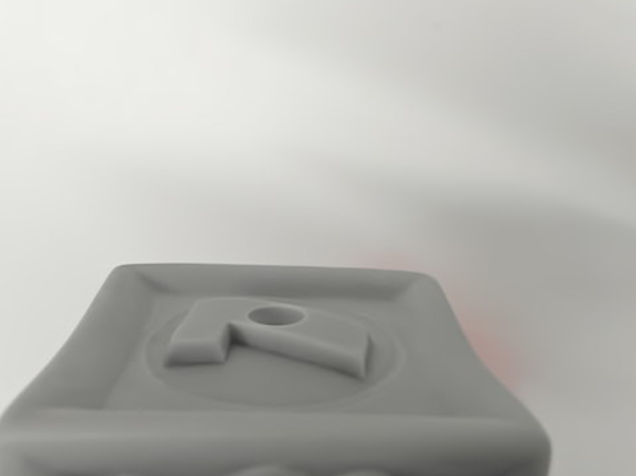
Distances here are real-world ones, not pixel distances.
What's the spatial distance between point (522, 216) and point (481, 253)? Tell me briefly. Just about 2.0 cm.
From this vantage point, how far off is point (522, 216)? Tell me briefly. Roughly 24.9 cm from the viewpoint.
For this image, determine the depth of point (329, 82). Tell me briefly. 23.5 cm or so.
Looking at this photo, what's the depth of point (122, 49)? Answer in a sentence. It's about 22.9 cm away.
